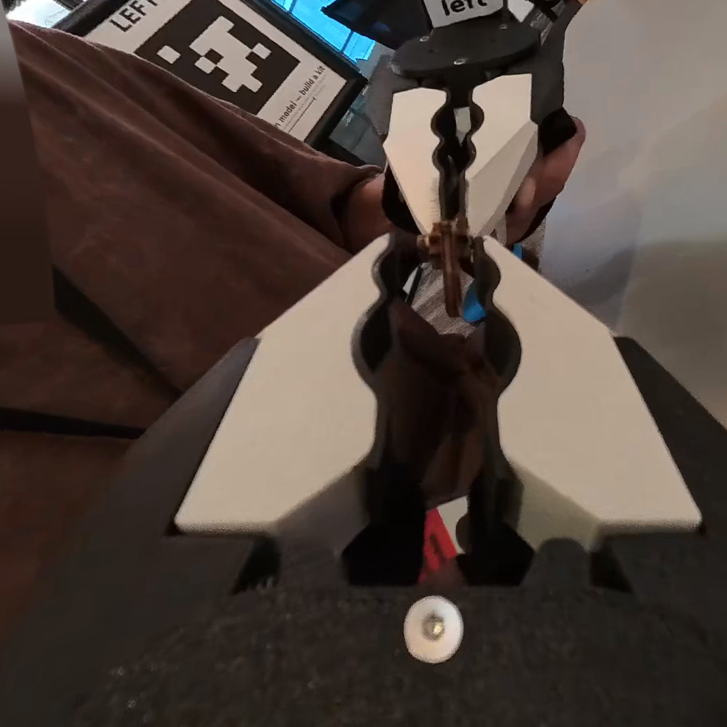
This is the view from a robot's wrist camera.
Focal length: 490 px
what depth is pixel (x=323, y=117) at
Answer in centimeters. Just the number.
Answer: 67.8
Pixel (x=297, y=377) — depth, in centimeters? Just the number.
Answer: 9.0
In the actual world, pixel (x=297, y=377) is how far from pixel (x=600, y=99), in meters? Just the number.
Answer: 0.426
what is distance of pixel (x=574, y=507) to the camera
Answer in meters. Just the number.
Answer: 0.065
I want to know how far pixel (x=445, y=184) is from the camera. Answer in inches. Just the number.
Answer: 6.3
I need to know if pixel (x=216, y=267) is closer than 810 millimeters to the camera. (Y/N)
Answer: Y.
